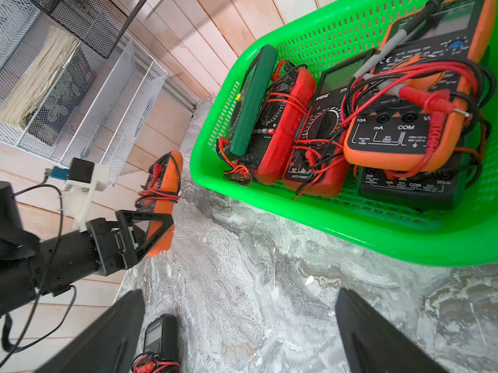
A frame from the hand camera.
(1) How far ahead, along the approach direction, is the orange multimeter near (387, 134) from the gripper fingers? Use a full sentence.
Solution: Ignoring sideways offset, the orange multimeter near (387, 134) is ahead of the fingertips along the tool axis by 11.5 cm.
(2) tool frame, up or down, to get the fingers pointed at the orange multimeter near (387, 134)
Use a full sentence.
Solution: In the end effector's frame, pointing straight at the orange multimeter near (387, 134) requires the gripper to move up.
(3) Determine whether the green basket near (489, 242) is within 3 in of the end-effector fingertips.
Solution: no
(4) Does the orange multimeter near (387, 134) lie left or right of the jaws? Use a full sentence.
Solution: Aligning the TCP with the orange multimeter near (387, 134) requires a shift to the right.
